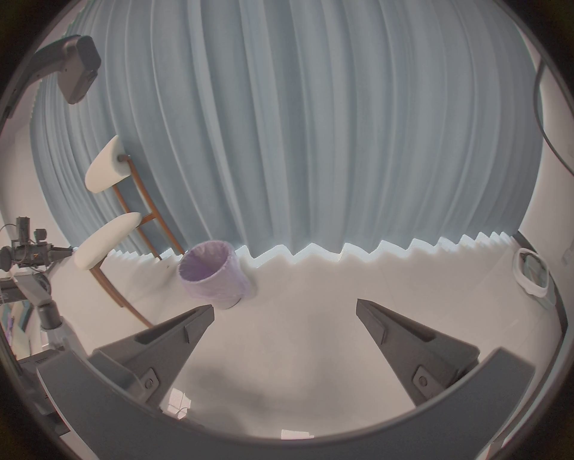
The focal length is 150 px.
What's the additional depth of the surface at (202, 260) compared with the surface at (242, 351)? Tell me briefly.
Estimated 17.2 centimeters.
Guess how far the surface at (330, 284) is from the lens. Answer in a sentence.
Its depth is about 66.5 centimeters.
How much distance separates the camera from the surface at (324, 232)? Tell me briefly.
Roughly 75.2 centimeters from the viewpoint.
what depth is the surface at (193, 180) at
Tell me briefly.
59.4 centimeters.
the surface at (313, 250) or the surface at (160, 149) nearer to camera
Answer in a sentence.
The surface at (160, 149) is in front.
Work out how far the surface at (242, 351) is from the surface at (324, 232). Tell me briefly.
Estimated: 62.7 centimeters.
